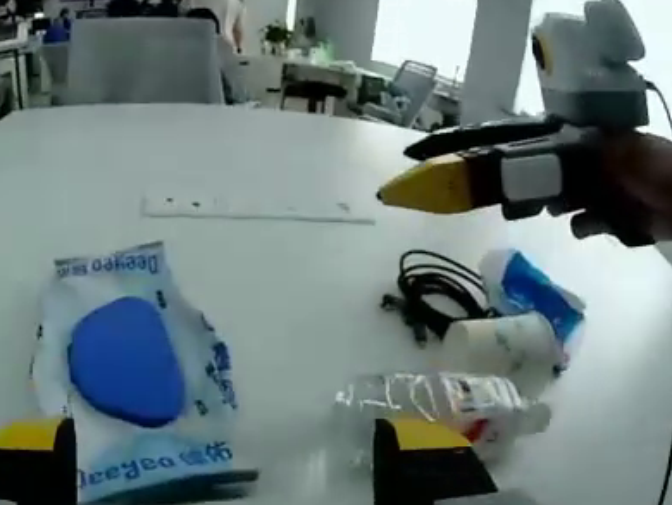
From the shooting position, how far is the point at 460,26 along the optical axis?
265.9 cm

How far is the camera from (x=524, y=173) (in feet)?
0.607

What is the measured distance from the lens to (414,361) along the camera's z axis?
28.3cm

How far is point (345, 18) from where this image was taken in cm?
425.9

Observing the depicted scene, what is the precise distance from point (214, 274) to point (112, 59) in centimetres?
94.9

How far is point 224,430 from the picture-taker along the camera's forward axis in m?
0.198

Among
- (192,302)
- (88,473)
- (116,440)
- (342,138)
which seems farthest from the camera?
(342,138)

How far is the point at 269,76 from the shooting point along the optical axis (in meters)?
2.865

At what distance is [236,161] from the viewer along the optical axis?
0.524 meters

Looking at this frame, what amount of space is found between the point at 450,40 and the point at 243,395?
3.457 m

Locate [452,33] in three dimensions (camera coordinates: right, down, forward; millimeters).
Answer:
(1172, -1910, 2767)

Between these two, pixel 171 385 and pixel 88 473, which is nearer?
pixel 88 473

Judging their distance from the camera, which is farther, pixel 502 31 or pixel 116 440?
pixel 502 31

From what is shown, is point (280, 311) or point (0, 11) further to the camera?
point (0, 11)

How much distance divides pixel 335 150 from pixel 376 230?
254 mm

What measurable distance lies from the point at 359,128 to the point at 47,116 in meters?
0.741

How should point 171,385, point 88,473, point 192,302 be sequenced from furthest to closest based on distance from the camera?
point 192,302, point 171,385, point 88,473

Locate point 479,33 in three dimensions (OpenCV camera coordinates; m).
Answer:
(1.278, -1.699, 2.414)

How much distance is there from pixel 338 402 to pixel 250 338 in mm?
83

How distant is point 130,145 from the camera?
51.9 cm

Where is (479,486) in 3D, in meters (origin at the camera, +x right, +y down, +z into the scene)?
(0.037, 0.053, 0.068)

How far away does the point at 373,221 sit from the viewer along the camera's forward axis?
1.473 ft

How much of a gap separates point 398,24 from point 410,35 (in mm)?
280
